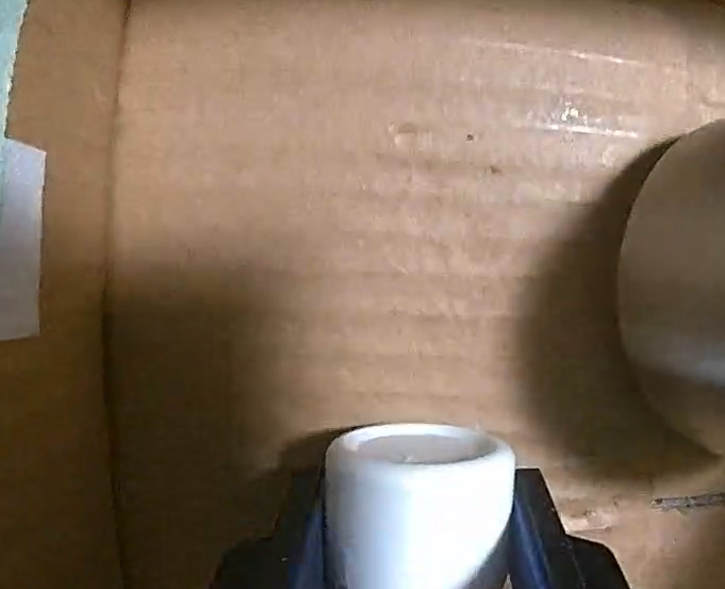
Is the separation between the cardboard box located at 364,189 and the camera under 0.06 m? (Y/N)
N
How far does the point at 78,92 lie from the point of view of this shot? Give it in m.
about 0.108 m
